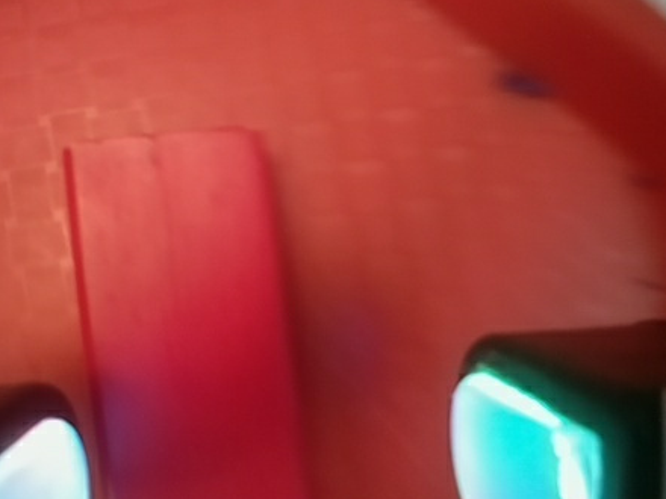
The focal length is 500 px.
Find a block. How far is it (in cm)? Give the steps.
Position in the image: (188, 366)
Endpoints: (92, 378), (292, 354)
Size in the image = sqrt((292 - 92)^2 + (378 - 354)^2) = 201 px
Real size: about 3.1 cm
Depth = focal length * real size / size in the image = 500 * 3.1 / 201 = 7.7 cm
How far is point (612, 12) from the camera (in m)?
0.077
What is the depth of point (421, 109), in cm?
9.1
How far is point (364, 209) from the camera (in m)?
0.089
